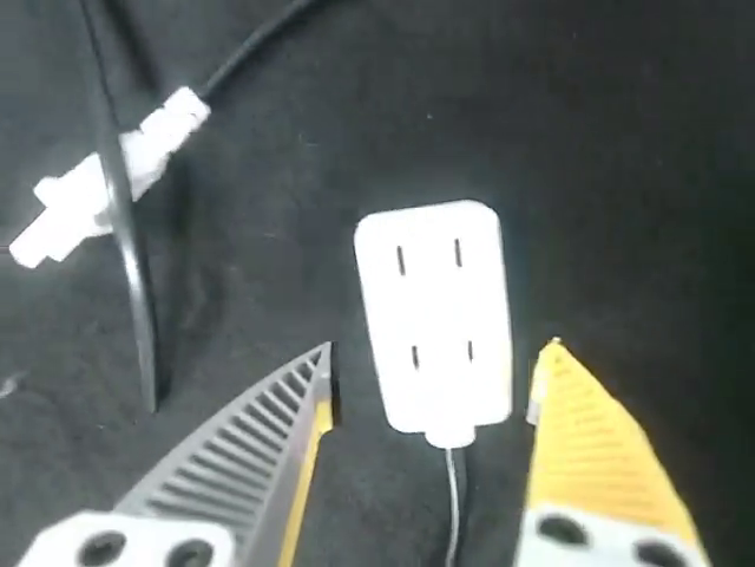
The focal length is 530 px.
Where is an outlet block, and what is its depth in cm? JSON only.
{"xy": [435, 312], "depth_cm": 11.5}
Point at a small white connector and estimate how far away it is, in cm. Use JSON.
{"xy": [83, 193], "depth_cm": 11.5}
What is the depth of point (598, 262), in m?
0.130
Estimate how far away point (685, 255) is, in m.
0.128
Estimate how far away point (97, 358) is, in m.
0.145
